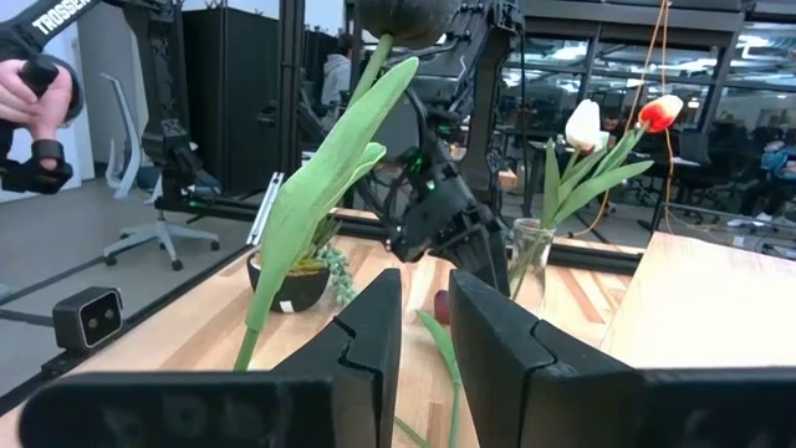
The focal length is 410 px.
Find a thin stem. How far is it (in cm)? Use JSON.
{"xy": [386, 42], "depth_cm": 14.5}
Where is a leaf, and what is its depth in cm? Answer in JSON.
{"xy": [603, 182], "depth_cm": 40.0}
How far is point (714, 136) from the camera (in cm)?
415.1
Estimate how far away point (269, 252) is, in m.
0.14
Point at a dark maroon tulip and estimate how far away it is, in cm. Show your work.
Pixel: (411, 19)
Edges: (362, 24), (448, 24)
Span in pixels = 448 - 362 = 86 px
Real span ≈ 3.1 cm
Distance = focal length · real span / span in pixels = 410 · 3.1 / 86 = 14.8 cm
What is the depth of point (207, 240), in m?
2.81
